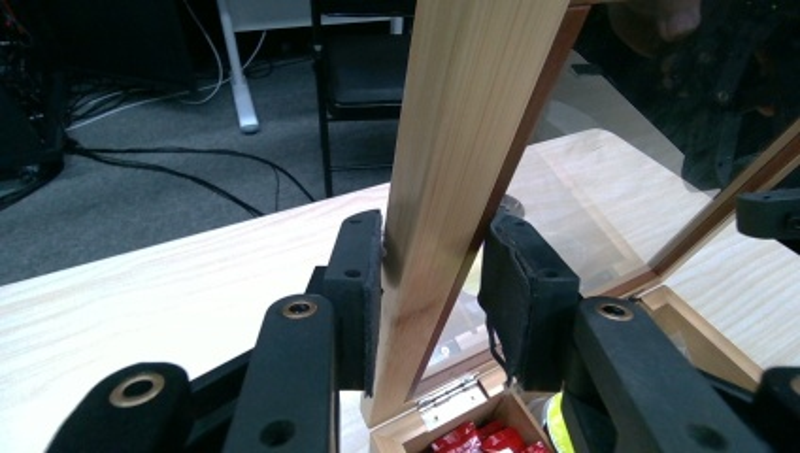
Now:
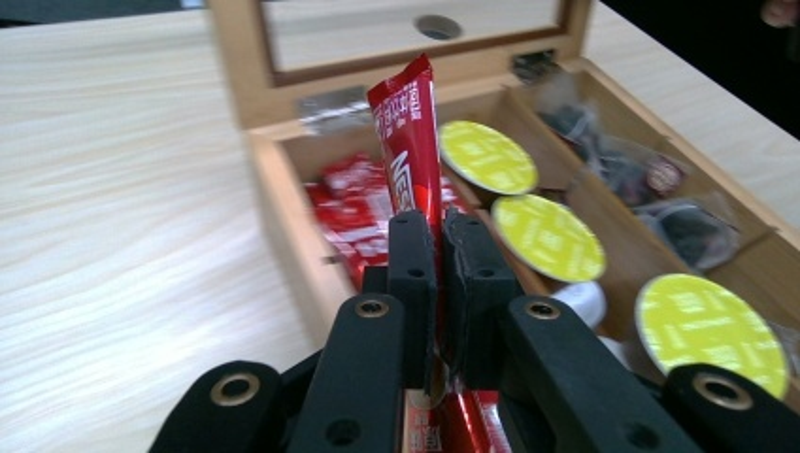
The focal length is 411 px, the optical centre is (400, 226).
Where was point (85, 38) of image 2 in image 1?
[196, 255]
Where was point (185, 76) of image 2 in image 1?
[283, 291]
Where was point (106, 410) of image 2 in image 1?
out of view
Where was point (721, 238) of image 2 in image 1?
out of view
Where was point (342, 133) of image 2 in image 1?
[456, 417]
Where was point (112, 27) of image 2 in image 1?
[217, 239]
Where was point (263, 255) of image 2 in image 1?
out of view
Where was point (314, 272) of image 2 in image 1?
out of view
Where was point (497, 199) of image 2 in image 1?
out of view
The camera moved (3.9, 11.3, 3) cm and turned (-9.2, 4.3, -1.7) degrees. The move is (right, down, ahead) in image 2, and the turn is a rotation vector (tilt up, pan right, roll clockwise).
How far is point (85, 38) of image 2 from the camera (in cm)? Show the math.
Match in image 1: (196, 255)
Lens distortion: small
Without the rotation = (196, 255) rotated by (9.2, -4.3, 1.7) degrees = (155, 182)
Disparity in y = 182 − 38 = 144 px
Pixels from centre = 182 − 226 = -44 px
Depth = (focal length × move down − pixels from centre × move ahead) ÷ disparity = (411 × 11.3 − (-44) × 3) ÷ 144 = (4644.3 − (-132)) ÷ 144 = 4776.3 ÷ 144 = 33.2 cm
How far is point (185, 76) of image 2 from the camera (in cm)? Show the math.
Match in image 1: (283, 291)
Lens distortion: small
Without the rotation = (283, 291) rotated by (9.2, -4.3, 1.7) degrees = (249, 221)
Disparity in y = 221 − 76 = 145 px
Pixels from centre = 221 − 226 = -5 px
Depth = (focal length × move down − pixels from centre × move ahead) ÷ disparity = (411 × 11.3 − (-5) × 3) ÷ 145 = (4644.3 − (-15)) ÷ 145 = 4659.3 ÷ 145 = 32.1 cm
